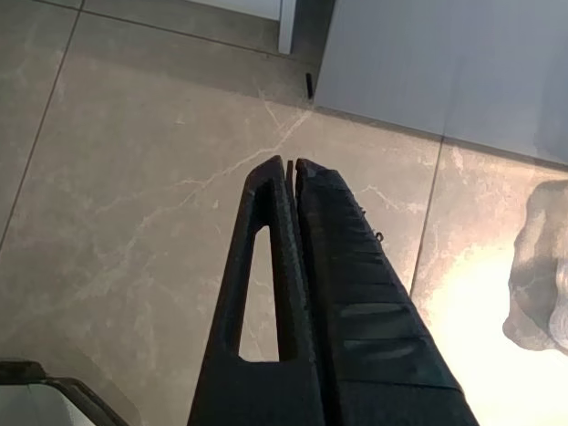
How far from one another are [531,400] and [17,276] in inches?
29.62

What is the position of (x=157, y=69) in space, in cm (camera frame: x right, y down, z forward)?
(-19.7, -21.9, 88.3)

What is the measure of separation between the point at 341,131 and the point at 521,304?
0.356 metres

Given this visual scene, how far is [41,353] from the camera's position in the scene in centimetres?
82.3

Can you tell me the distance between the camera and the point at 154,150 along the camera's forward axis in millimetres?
867

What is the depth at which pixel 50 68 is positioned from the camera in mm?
875

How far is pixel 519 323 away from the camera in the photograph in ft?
2.782

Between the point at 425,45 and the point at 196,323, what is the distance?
19.00 inches

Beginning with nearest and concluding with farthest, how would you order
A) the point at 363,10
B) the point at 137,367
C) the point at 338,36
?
the point at 363,10
the point at 338,36
the point at 137,367

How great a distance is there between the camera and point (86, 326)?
831mm

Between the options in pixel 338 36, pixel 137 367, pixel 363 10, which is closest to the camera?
pixel 363 10

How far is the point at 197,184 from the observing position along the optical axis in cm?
86.3

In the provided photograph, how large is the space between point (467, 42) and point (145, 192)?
1.603 feet

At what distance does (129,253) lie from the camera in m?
0.846

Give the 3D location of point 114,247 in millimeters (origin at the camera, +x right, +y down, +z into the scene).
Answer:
(-252, 51, 847)

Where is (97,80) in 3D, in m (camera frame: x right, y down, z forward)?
(-0.289, -0.203, 0.876)

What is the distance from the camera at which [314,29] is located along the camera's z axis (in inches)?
33.03

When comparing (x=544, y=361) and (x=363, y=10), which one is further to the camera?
(x=544, y=361)

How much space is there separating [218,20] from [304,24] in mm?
152

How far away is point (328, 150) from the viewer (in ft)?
2.875

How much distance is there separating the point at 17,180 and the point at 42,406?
1.319 ft

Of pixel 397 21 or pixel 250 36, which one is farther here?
pixel 250 36
